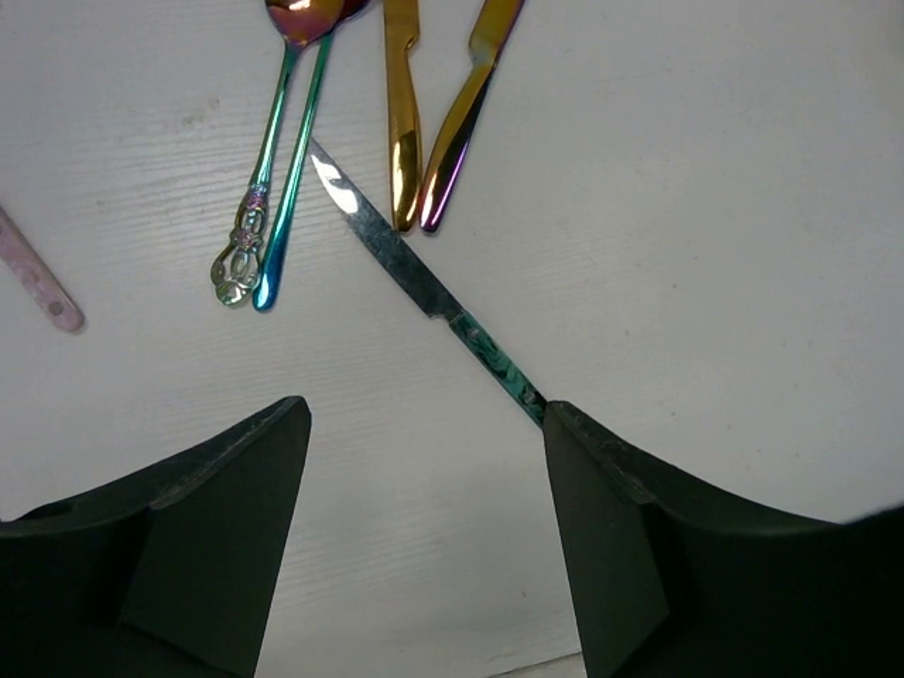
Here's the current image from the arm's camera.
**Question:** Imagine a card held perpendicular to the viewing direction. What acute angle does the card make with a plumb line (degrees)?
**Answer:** about 82 degrees

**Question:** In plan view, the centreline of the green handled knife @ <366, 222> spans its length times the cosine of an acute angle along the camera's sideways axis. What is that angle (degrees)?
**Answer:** about 48 degrees

